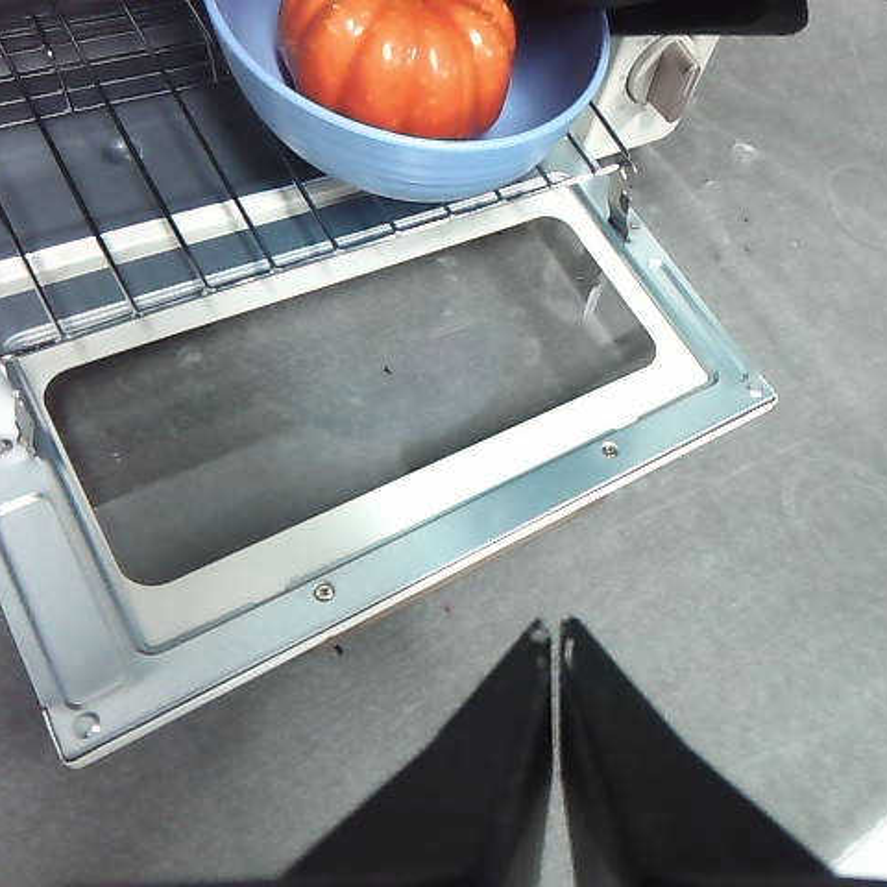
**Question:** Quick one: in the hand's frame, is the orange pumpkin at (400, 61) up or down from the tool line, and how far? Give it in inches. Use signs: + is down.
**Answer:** -3.6

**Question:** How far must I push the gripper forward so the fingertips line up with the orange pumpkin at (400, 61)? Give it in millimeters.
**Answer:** 195

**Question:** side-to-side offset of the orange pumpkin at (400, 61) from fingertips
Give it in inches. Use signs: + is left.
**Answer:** +2.1

